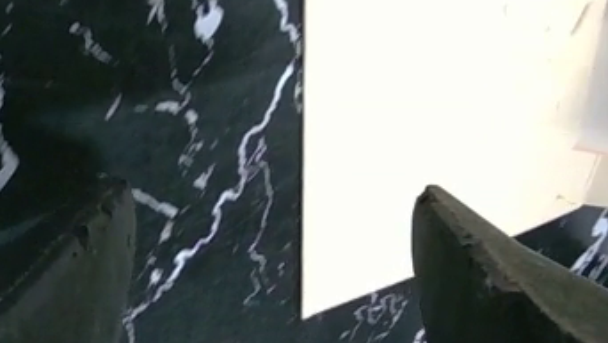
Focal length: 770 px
- Distance of point <43, 91> from the lens?
- 0.129 m
- Guess how far point <198, 68> is from the lens.
- 0.150 m
- Point <390, 127> — depth?
- 0.201 m
